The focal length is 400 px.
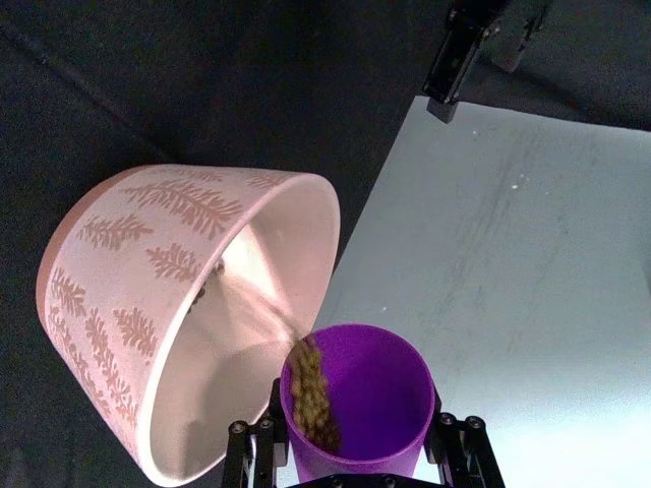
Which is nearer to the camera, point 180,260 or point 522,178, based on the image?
point 180,260

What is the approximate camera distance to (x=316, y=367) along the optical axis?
6.35 inches

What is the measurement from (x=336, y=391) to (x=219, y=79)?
0.517ft

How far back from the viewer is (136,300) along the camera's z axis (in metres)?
0.116

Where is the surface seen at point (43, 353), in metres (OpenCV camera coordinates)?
(-0.119, 0.046, 0.167)

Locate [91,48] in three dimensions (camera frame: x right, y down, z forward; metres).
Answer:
(-0.080, -0.067, 0.136)

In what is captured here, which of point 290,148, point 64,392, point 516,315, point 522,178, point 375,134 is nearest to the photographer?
point 64,392

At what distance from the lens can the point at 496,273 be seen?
2.448ft

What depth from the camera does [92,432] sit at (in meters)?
0.216

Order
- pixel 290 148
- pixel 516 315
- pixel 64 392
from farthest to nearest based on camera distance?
pixel 516 315
pixel 290 148
pixel 64 392

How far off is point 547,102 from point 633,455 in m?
0.604

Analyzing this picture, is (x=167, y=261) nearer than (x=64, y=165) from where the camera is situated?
Yes

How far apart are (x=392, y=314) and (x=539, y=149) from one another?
43.6cm

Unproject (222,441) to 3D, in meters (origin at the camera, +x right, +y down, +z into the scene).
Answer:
(-0.047, 0.090, 0.182)

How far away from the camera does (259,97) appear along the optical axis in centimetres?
23.4

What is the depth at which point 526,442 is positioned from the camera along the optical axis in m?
0.672

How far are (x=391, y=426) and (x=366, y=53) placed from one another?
30.4cm

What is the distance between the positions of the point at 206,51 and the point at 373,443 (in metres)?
0.188

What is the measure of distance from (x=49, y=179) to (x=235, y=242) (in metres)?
0.101

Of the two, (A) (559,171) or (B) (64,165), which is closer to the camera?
(B) (64,165)

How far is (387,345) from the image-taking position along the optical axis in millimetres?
159

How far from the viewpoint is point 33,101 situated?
0.126 m

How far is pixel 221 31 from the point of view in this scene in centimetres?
18.6
